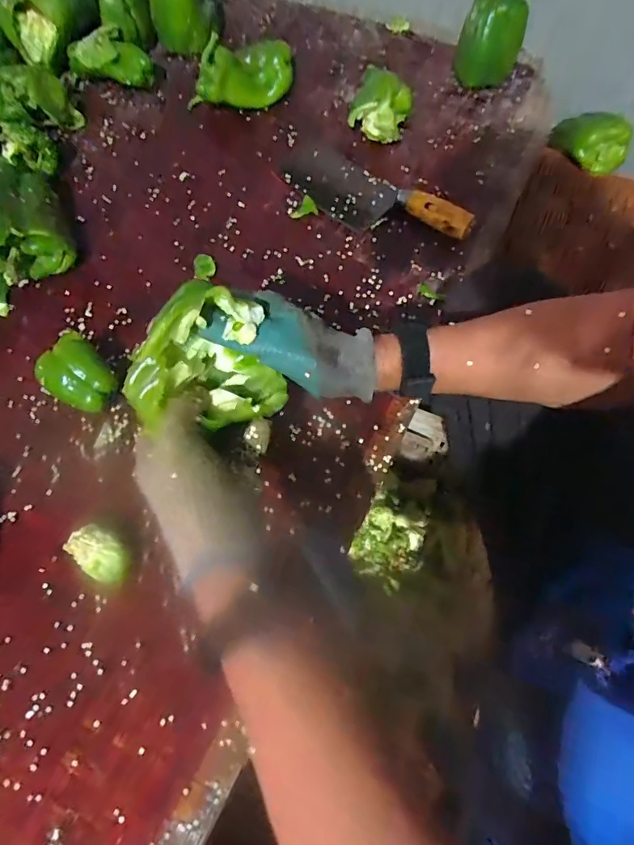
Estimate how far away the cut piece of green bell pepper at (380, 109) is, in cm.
58.0
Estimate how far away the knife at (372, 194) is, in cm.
55.5
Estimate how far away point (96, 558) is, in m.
0.398
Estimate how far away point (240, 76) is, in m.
0.583
